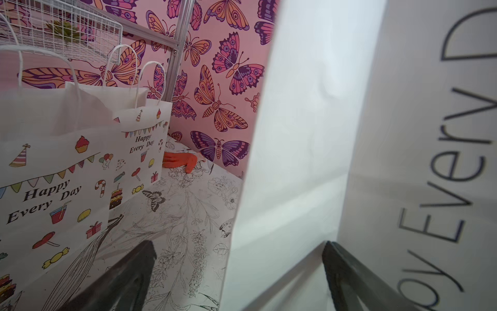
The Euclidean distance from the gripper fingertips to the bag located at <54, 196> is 13 inches.
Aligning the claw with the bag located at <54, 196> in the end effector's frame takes 11 inches left and 3 inches down.
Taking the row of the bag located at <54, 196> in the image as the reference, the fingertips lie below it.
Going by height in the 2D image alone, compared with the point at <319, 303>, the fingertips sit higher.
